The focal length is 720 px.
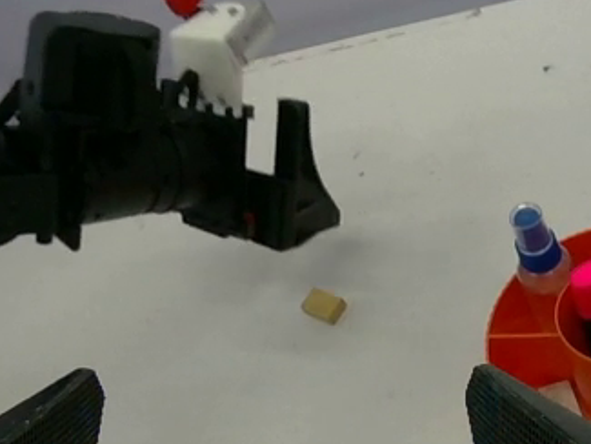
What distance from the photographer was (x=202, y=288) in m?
0.69

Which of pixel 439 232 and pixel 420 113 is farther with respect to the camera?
pixel 420 113

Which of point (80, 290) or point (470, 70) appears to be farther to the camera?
point (80, 290)

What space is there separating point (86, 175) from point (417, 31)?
0.48 m

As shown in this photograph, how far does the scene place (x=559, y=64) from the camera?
65.1cm

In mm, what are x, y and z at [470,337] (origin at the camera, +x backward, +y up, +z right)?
(-525, -86, 129)

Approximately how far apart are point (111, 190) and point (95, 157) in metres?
0.02

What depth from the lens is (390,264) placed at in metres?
0.60

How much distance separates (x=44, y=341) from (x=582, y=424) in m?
0.72

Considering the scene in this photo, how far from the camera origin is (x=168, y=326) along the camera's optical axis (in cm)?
67.6

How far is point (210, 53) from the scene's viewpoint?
1.487 ft

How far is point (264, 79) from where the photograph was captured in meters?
0.85

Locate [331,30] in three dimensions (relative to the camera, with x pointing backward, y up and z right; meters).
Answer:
(-0.867, 0.226, 0.043)

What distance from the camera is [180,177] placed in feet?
1.48

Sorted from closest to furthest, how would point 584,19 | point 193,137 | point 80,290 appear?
1. point 193,137
2. point 584,19
3. point 80,290

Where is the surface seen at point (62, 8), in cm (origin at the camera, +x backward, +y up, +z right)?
(-94.1, 27.4, -30.0)

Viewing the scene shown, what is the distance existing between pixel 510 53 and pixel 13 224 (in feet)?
1.62

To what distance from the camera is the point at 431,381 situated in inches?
20.38

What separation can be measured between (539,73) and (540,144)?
0.09 m

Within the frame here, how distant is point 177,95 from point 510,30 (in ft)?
1.29

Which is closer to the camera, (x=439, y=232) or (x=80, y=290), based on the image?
(x=439, y=232)

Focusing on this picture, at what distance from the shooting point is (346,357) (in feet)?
1.85

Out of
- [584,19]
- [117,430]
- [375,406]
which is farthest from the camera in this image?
[584,19]
